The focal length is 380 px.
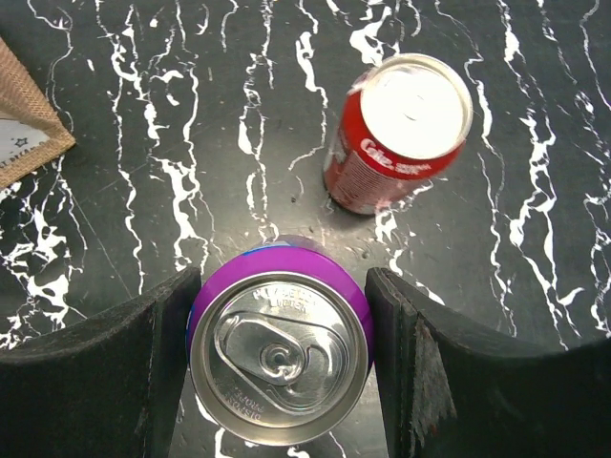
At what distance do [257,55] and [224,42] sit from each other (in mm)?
28

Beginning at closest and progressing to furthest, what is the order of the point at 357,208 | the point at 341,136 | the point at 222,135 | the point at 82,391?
the point at 82,391, the point at 341,136, the point at 357,208, the point at 222,135

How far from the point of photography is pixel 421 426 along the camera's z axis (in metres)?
0.08

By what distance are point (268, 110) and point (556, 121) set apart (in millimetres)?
239

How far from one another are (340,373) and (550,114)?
31.1cm

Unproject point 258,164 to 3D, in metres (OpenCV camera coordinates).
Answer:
(-0.037, -0.052, 0.287)

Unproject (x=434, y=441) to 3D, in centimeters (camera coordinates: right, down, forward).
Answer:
(2.7, 4.4, 7.8)

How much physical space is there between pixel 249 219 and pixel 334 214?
2.52 inches

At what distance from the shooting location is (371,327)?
125 millimetres

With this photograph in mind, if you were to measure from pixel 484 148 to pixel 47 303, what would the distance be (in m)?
0.35

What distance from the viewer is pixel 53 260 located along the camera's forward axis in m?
0.27

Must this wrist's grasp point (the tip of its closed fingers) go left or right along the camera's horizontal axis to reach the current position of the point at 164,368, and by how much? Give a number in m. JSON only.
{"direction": "left", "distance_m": 0.031}

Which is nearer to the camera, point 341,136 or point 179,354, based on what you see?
point 179,354

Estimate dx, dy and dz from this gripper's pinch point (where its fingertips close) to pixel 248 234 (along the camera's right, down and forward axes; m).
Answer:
(-0.034, -0.016, 0.130)

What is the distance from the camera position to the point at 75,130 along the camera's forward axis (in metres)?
0.28

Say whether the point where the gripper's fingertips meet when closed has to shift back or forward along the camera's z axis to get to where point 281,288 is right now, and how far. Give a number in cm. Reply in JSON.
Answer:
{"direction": "back", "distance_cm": 3.5}

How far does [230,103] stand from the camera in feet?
0.96

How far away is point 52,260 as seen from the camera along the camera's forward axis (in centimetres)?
26.5

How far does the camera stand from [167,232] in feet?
0.90

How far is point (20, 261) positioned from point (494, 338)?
305 millimetres

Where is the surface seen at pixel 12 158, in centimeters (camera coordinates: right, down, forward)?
(-20.6, -5.2, 26.0)

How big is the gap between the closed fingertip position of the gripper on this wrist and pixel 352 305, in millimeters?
39

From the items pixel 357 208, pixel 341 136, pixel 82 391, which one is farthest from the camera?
pixel 357 208

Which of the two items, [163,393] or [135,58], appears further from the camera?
[135,58]

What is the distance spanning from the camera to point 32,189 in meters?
0.27

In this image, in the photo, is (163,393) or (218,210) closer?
(163,393)

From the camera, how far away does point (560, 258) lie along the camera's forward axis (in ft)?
0.97
